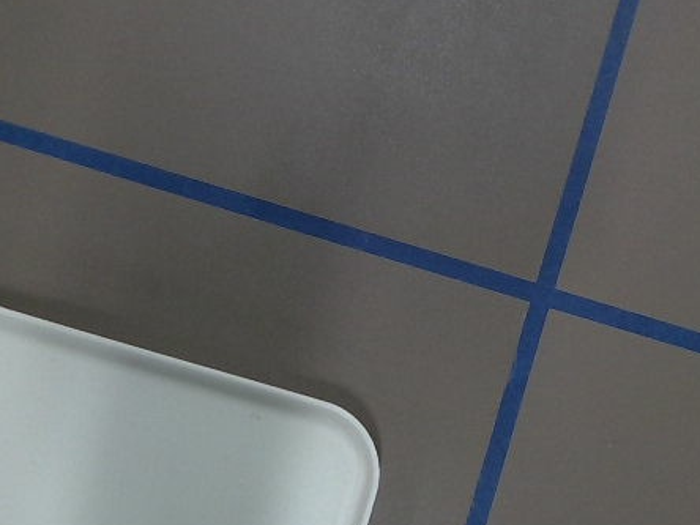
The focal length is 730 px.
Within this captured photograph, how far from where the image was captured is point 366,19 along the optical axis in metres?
0.371

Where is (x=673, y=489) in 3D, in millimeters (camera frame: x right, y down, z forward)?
(163, 114, 358)

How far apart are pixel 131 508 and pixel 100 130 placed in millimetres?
186

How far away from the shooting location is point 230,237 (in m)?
0.362

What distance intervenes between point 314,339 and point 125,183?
4.77 inches

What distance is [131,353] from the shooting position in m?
0.353

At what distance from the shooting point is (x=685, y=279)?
365 millimetres

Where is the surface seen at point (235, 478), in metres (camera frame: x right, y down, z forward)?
(-0.055, 0.105, 0.352)

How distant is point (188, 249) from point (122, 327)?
5.0cm

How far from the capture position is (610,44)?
372 mm

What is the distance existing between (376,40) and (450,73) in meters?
0.041

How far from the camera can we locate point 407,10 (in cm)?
37.2

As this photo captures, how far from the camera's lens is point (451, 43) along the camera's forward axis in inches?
14.61

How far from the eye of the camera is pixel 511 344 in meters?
0.362

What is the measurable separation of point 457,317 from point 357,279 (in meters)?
0.054

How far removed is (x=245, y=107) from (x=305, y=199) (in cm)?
5.5

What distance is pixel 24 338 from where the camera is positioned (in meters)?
0.354

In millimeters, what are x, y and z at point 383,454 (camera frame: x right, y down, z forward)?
(17, 95, 356)
